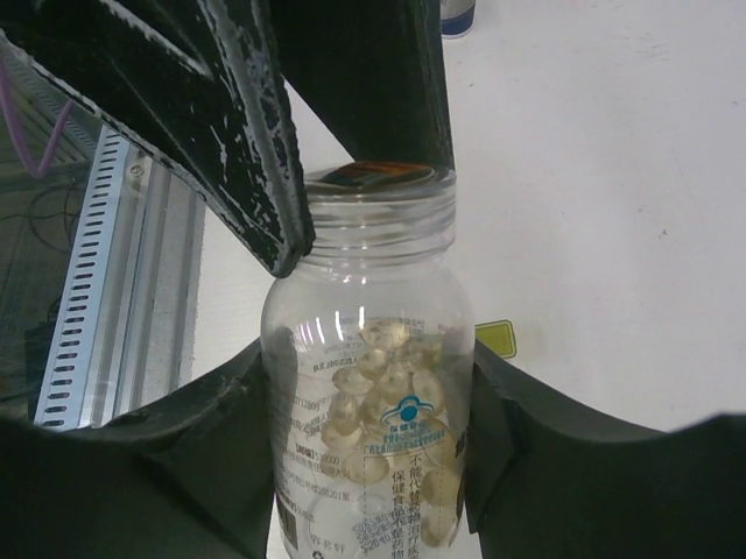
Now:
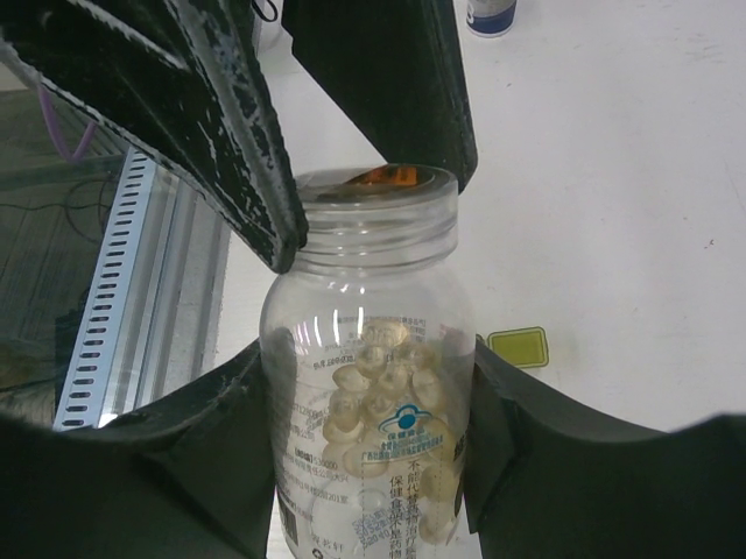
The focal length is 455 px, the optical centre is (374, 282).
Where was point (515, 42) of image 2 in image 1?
[476, 43]
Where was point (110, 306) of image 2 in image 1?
[82, 318]
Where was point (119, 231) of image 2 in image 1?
[88, 242]
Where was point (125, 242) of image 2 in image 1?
[95, 253]
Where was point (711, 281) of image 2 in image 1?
[665, 269]
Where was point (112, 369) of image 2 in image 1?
[88, 381]
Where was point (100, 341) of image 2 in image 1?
[74, 354]
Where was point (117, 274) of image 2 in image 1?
[88, 285]
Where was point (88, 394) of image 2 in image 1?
[63, 408]
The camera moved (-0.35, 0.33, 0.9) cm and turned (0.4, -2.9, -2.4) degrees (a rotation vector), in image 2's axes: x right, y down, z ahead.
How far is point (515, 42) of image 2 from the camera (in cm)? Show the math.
In image 1: (476, 43)
Lens distortion: small
Corrected for the turn = (476, 43) rotated by (-0.4, 2.9, 2.4) degrees = (510, 49)
Disparity in y = 49 − 42 = 7 px, too small to triangulate
Depth ≈ 48.5 cm
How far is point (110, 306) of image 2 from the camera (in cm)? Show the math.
In image 1: (82, 318)
Lens distortion: small
Corrected for the turn = (82, 318) rotated by (-0.4, 2.9, 2.4) degrees = (112, 309)
Disparity in y = 309 − 306 = 3 px, too small to triangulate
Depth ≈ 40.0 cm
